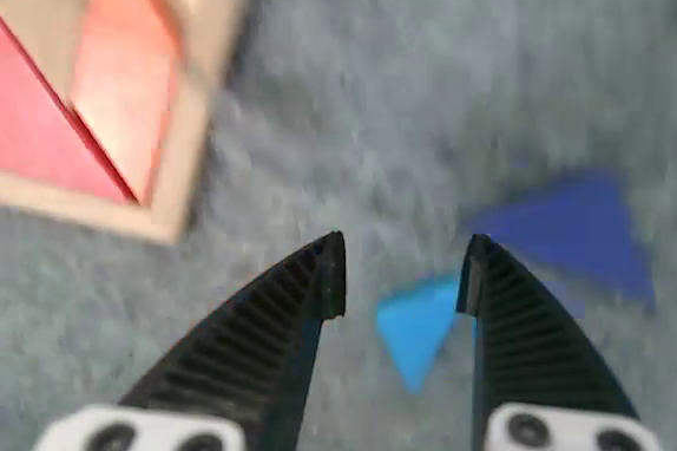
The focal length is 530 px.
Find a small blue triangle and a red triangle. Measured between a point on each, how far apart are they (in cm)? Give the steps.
Small blue triangle: at (572, 227), depth ≈ 16.3 cm
Red triangle: at (48, 146), depth ≈ 15.0 cm
Gap in the image plane ≈ 15.2 cm
Depth gap = 16.3 − 15.0 = 1.3 cm
Total distance = √(gap in the image plane² + depth gap²) = √(15.2² + 1.3²) = 15.3 cm
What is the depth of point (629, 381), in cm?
19.3
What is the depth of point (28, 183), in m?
0.152
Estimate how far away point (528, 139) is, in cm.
16.6
